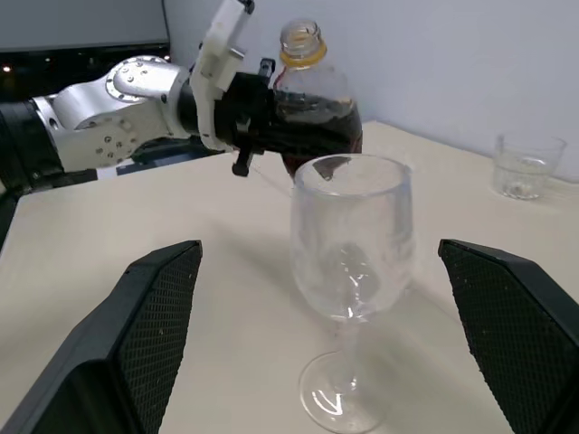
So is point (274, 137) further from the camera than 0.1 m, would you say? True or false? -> true
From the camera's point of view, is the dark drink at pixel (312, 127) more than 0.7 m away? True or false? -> false
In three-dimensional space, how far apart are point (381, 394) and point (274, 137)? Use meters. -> roughly 0.205 m
